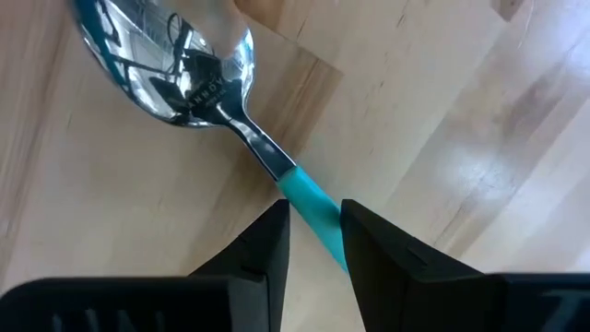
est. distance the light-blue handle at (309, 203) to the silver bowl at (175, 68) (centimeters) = 6.2
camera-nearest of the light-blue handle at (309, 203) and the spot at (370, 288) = spot at (370, 288)
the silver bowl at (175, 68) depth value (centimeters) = 8.2
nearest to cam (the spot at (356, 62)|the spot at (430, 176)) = spot at (356, 62)
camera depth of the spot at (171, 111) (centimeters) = 8.6
